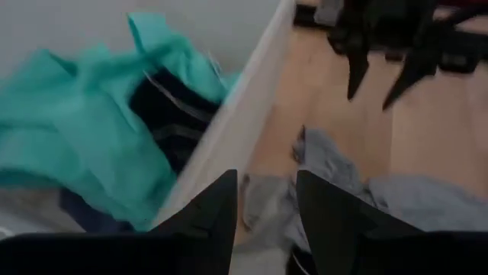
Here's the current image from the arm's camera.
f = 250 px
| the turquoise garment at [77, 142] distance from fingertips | 22.3 centimeters. |
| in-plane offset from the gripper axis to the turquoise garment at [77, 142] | 17.8 centimeters to the left, then 3.0 centimeters down. |
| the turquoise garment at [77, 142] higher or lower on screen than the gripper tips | Higher. |
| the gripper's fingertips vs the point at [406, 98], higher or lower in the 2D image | Lower. |
